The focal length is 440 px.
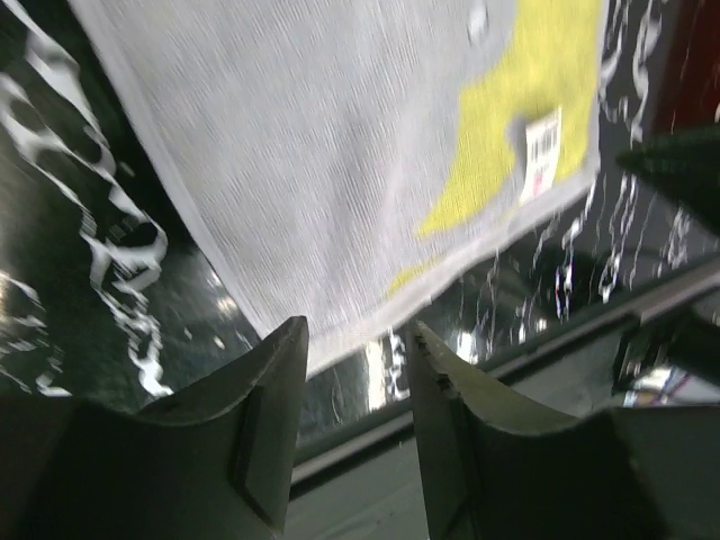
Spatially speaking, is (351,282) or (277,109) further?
(351,282)

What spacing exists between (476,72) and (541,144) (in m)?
0.06

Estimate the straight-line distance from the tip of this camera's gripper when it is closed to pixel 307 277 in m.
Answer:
0.07

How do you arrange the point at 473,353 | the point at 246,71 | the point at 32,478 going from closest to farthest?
the point at 32,478
the point at 246,71
the point at 473,353

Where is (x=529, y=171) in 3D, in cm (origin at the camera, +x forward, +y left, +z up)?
(25.6, -9.8, 6.0)

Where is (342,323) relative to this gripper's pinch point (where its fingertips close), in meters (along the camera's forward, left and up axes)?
(0.081, 0.008, -0.006)

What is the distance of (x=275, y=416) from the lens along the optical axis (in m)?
0.09

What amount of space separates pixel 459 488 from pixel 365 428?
8.57 inches

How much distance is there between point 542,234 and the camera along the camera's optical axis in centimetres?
29.6

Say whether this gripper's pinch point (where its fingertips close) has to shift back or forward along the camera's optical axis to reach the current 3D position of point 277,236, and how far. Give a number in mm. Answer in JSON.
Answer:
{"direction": "forward", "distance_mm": 45}

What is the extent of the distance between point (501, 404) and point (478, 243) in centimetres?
19.8

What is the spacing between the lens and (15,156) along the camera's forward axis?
13.8 cm

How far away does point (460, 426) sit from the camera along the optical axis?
0.07 meters

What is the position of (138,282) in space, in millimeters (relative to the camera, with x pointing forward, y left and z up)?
(171, 87, -3)

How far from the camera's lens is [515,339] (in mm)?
325

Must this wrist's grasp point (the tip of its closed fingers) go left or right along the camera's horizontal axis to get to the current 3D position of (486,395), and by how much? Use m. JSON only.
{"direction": "right", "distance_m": 0.025}

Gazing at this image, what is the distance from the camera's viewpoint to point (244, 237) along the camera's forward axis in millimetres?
187

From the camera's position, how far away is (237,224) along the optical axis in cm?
18.3

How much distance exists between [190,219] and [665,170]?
25.5 centimetres

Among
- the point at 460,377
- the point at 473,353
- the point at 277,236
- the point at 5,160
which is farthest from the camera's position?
the point at 473,353

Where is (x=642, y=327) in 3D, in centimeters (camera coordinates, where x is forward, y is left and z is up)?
(41.8, -27.1, -5.2)

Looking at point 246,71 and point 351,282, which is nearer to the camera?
point 246,71

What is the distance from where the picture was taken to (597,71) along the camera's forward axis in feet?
0.87

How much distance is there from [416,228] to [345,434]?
0.430 feet

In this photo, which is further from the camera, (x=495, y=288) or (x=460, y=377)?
(x=495, y=288)

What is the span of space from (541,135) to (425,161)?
74mm

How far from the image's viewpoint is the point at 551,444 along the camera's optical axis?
0.136 ft
